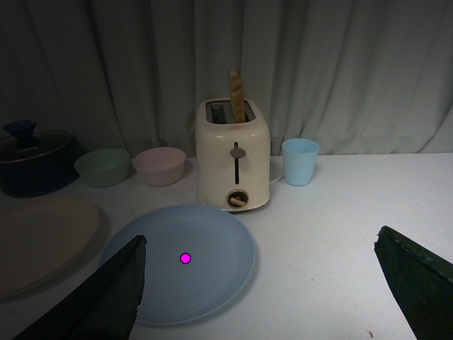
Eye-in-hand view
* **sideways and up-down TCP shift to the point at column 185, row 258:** left 7.3 centimeters, down 25.9 centimeters
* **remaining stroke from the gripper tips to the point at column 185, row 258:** 23.2 centimeters
